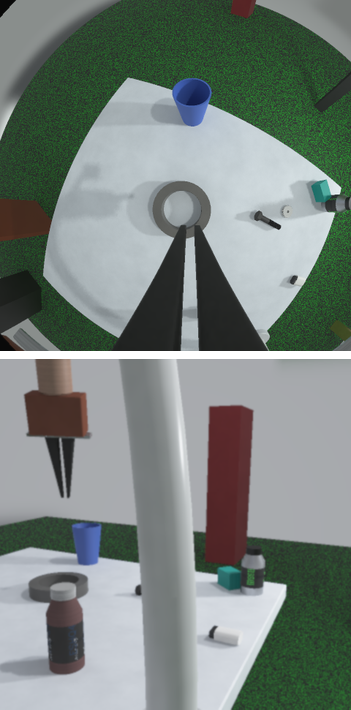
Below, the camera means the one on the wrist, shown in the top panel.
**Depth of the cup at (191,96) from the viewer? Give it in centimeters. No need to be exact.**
Around 29 centimeters.

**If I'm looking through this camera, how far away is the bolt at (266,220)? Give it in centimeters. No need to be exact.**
27 centimeters from the camera.

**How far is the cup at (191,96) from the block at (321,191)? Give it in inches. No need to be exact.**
It comes to 14 inches.

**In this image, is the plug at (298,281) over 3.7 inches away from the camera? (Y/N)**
Y

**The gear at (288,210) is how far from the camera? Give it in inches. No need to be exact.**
About 11 inches from the camera.

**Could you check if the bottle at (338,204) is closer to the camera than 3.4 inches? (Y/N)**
N

